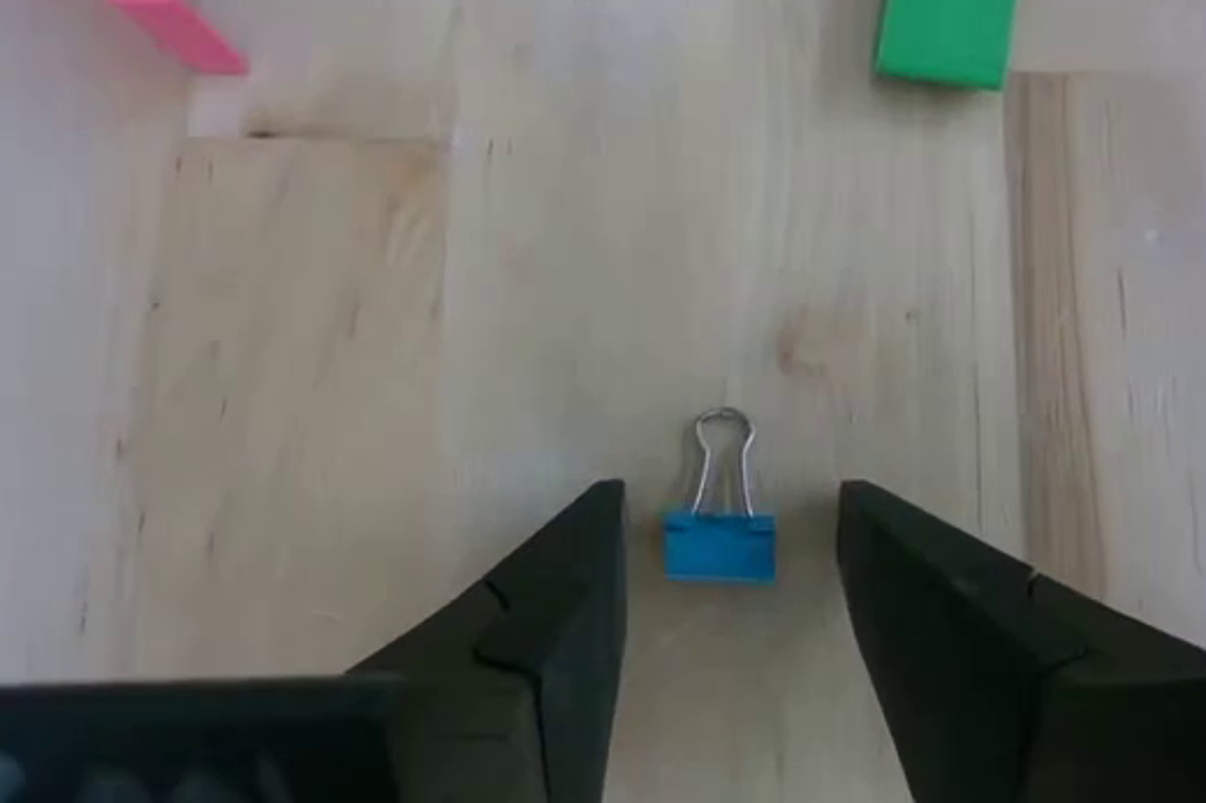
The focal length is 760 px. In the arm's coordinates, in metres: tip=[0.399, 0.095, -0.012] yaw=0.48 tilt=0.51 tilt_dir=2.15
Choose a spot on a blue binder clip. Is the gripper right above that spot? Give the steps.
Blue binder clip: at (721, 538)
Going straight down, the gripper lands at: (752, 508)
Error right in the picture: about -0.004 m
Error up in the picture: about -0.004 m
Picture right, in the arm's axes = (cos(yaw), sin(yaw)) = (cos(0.48), sin(0.48)) = (0.887, 0.462)
Picture up, in the arm's axes = (-sin(yaw), cos(yaw)) = (-0.462, 0.887)
Move = error right * picture right + error up * picture up = -0.004 * (0.887, 0.462) + (-0.004) * (-0.462, 0.887) = (-0.002, -0.005) m
Target = tip + move = (0.399, 0.095) + (-0.002, -0.005) = (0.397, 0.090) m
Distance to move = sqrt((-0.002)^2 + (-0.005)^2) = 0.005 m
Lined up (within 0.02 m)? 0.005 < 0.02, so yes
